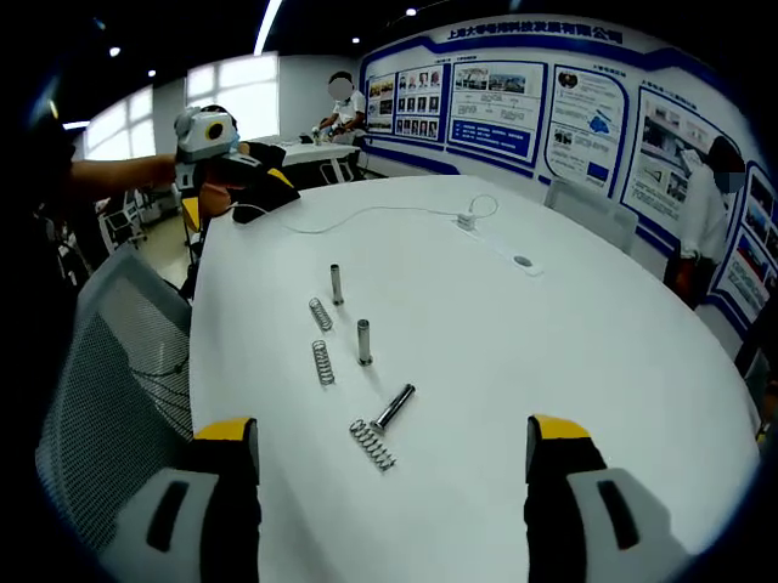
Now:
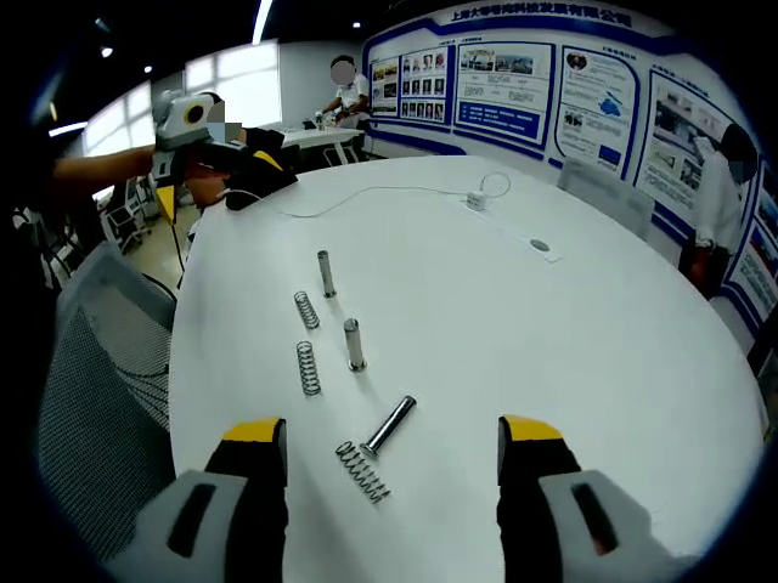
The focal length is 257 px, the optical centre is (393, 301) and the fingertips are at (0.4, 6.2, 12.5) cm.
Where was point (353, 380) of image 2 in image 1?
[361, 372]
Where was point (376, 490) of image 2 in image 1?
[384, 460]
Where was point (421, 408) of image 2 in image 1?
[419, 395]
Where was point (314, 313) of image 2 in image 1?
[327, 317]
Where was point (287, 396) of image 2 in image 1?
[304, 387]
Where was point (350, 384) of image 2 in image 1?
[359, 375]
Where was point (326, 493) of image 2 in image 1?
[339, 465]
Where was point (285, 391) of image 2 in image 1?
[302, 383]
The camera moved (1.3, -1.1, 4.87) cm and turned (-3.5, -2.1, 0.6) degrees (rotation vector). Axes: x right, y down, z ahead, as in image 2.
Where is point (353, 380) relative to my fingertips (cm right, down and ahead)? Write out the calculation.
Match in image 1: (361, 372)
Lens distortion: small
Without the rotation = (361, 372) rotated by (3.5, 2.1, -0.6) degrees = (372, 355)
Parallax in y = 355 - 380 = -25 px
Pixels from centre = 355 - 301 = 54 px
Depth = (focal length × move down - pixels from centre × move ahead) / parallax = (257 × (-1.1) - 54 × 4.87) / (-25) = (-282.7 - 262.98) / (-25) = -545.68 / (-25) = 21.8 cm
Right of the camera ≈ -3.5 cm
Down from the camera ≈ 7.1 cm
Offset = (right, down, depth) - fingertips = (-3.5, 7.1, 21.8) - (0.4, 6.2, 12.5) = (-3.9, 0.9, 9.3) cm
Is that point where the fingertips would close? no
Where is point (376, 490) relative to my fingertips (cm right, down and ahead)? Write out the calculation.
Match in image 1: (384, 460)
Lens distortion: too large to triangulate
Depth ≈ 14.8 cm
Right of the camera ≈ -1.2 cm
Down from the camera ≈ 13.6 cm
Offset = (right, down, depth) - fingertips = (-1.2, 13.6, 14.8) - (0.4, 6.2, 12.5) = (-1.6, 7.4, 2.3) cm
Is that point where the fingertips would close? no
